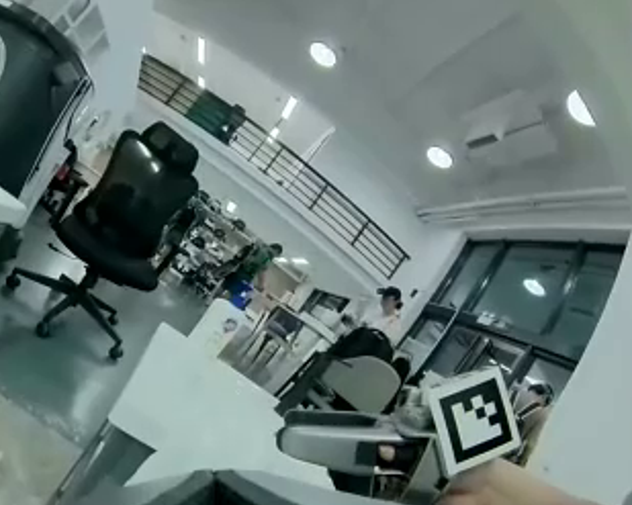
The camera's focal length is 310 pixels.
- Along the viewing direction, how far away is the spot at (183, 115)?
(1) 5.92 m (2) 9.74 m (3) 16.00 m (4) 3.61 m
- 1
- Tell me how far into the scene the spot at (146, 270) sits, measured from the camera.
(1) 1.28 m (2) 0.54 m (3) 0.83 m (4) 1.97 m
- 1
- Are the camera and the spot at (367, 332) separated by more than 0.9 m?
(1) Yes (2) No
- 1
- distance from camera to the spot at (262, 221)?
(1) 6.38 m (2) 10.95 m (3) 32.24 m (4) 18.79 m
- 1
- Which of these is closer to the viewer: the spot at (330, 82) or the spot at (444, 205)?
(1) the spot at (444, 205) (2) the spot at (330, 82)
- 2
